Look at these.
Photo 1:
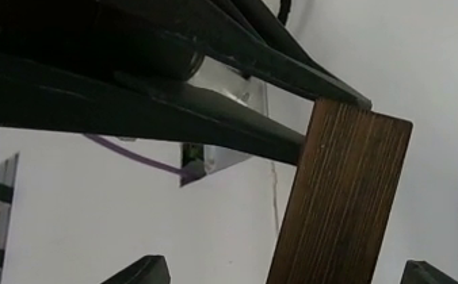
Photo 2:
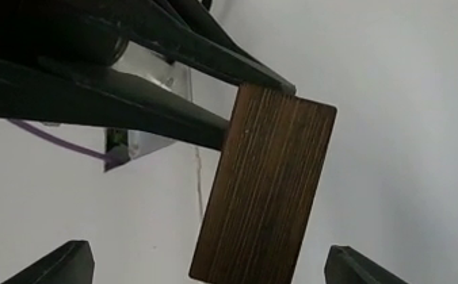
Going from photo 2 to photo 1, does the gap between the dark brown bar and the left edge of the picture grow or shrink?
Grow.
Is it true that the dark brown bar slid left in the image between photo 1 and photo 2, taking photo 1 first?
Yes.
